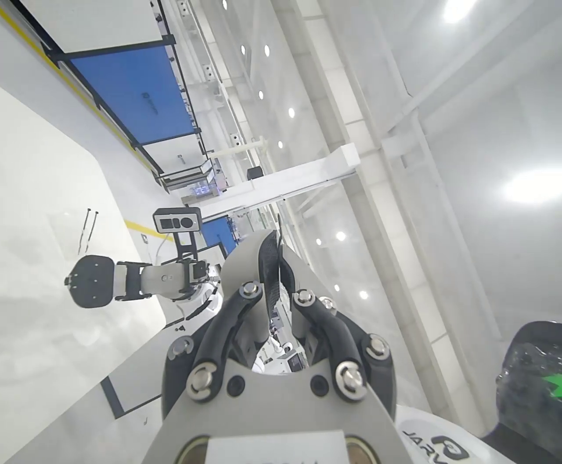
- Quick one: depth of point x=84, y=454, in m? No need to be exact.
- 0.8 m
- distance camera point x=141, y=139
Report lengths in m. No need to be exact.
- 2.3 m
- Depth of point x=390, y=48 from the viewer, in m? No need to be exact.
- 2.5 m
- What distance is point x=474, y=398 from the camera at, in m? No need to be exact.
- 2.8 m
